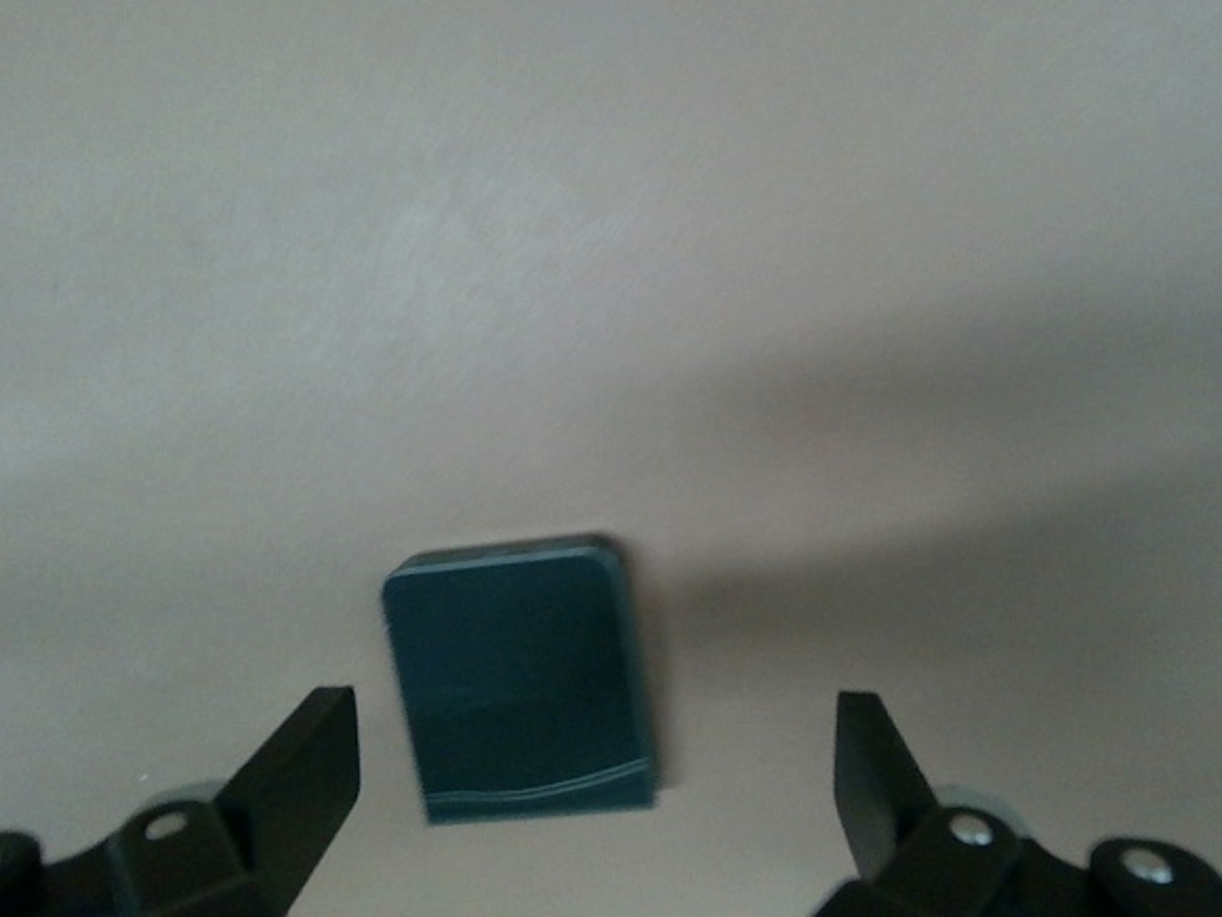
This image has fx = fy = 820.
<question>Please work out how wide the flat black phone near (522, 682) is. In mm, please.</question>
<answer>Around 72 millimetres, I'd say.</answer>
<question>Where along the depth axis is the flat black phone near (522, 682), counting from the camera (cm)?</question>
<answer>Roughly 23.9 centimetres from the viewpoint.</answer>
